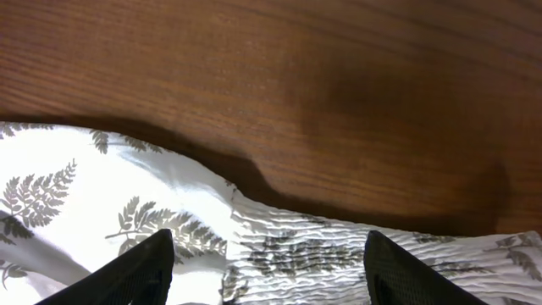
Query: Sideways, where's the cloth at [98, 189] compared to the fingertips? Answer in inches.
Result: left: 4.9 inches
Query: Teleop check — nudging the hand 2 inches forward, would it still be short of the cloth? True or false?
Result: true
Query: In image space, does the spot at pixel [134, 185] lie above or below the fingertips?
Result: above
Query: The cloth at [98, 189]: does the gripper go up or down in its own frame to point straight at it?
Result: down
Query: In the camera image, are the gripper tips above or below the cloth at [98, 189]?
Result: below
